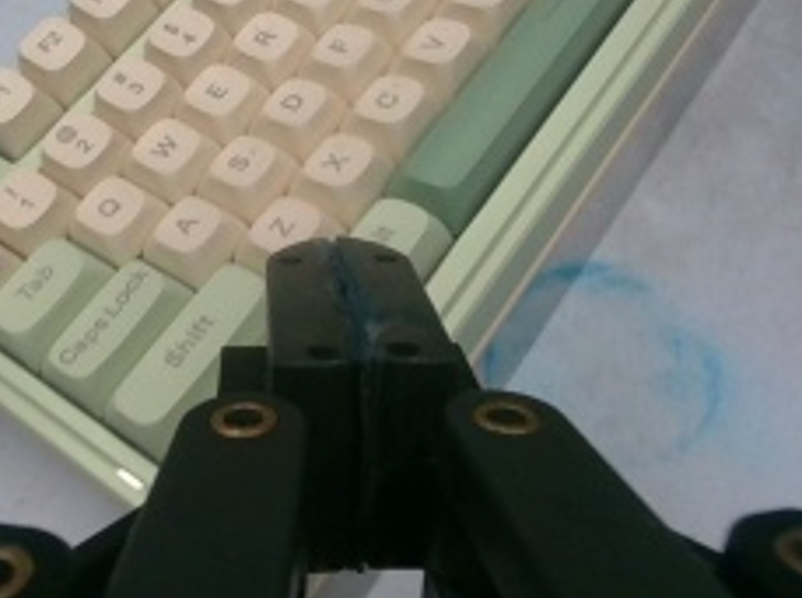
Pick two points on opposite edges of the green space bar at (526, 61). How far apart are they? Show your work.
Actual span: about 1.7 cm
Edge pixels: (501, 43), (563, 88)
Span in the image = sqrt((563 - 501)^2 + (88 - 43)^2) = 77 px
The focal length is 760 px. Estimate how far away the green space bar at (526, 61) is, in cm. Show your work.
Distance = focal length * actual span / span in the image = 760 * 1.7 / 77 = 16.8 cm
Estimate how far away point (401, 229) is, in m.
0.15
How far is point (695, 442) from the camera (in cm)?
14.4
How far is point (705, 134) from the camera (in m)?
0.17
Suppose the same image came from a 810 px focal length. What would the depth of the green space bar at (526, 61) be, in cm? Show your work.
Distance = focal length * actual span / span in the image = 810 * 1.7 / 77 = 17.9 cm
